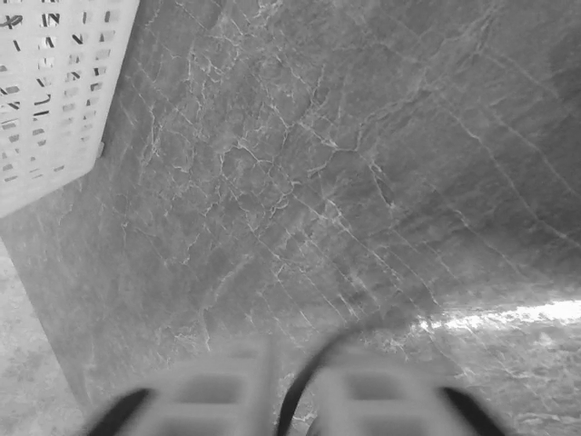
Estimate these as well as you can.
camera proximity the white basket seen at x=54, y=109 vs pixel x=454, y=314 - Pixel x=454, y=314.
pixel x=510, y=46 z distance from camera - 8.9 cm.
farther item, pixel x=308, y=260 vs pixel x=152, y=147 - Pixel x=152, y=147.
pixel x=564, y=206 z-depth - 9.2 cm.
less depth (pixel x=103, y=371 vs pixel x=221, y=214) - Pixel x=221, y=214.
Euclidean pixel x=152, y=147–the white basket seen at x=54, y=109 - 5.0 cm.
